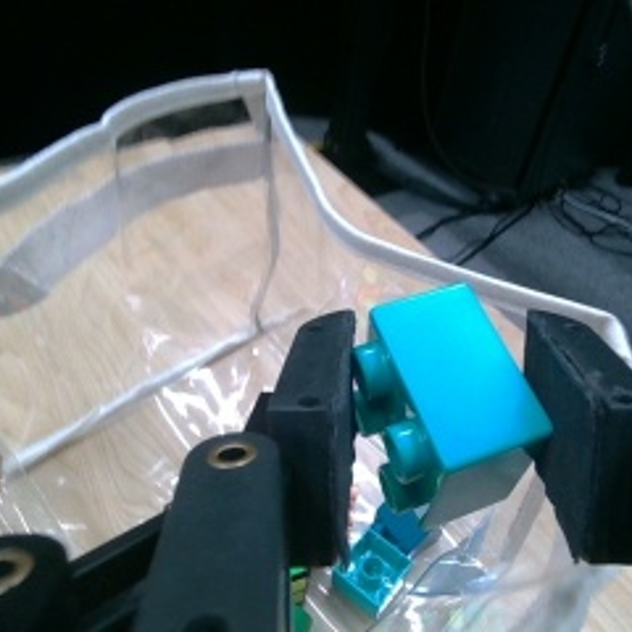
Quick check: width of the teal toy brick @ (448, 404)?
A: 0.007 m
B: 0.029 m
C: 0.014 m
B
